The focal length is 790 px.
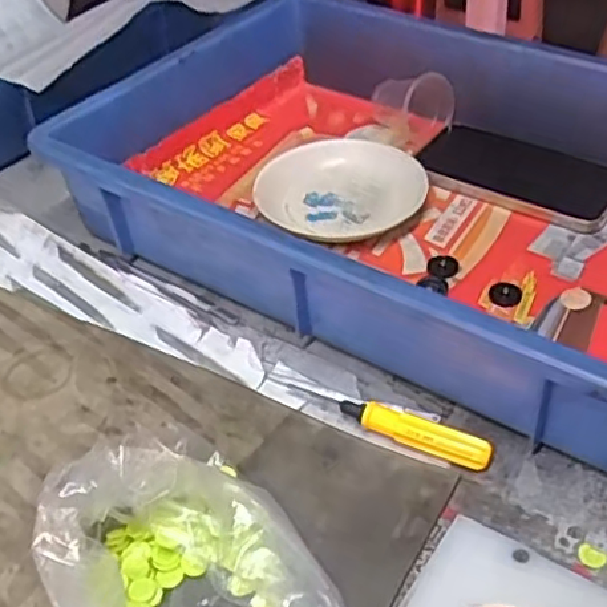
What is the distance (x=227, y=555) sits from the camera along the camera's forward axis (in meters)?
0.356

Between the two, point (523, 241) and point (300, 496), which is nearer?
point (300, 496)

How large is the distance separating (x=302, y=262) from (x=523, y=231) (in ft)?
0.630

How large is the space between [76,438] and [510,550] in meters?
0.233

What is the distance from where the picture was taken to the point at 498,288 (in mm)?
483

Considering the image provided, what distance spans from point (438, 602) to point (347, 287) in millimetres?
159

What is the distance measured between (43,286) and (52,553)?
9.82 inches

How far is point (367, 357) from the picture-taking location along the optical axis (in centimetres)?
44.8

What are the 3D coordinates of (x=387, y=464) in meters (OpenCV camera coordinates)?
(0.043, 0.083, 0.397)

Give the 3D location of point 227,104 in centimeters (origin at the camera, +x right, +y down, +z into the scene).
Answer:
(-5.9, -15.5, 64.8)

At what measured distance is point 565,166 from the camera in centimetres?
57.4

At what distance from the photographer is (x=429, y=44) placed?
598 mm

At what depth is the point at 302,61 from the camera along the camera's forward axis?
67.5 centimetres

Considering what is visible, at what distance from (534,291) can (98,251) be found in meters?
0.290

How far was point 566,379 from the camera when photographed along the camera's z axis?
0.339 meters

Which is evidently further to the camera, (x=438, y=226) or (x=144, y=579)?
(x=438, y=226)

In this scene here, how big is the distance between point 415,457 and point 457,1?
1612 millimetres

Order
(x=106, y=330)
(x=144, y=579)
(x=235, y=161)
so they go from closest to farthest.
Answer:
(x=144, y=579) → (x=106, y=330) → (x=235, y=161)

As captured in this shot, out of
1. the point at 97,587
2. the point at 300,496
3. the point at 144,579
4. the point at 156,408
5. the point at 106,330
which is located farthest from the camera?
the point at 106,330

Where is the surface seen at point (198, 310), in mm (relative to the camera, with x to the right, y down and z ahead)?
(-65, 5, 497)

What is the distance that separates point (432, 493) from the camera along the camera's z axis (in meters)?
0.381

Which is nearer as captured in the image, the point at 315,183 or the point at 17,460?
the point at 17,460

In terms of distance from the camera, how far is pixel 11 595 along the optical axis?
14.00 inches
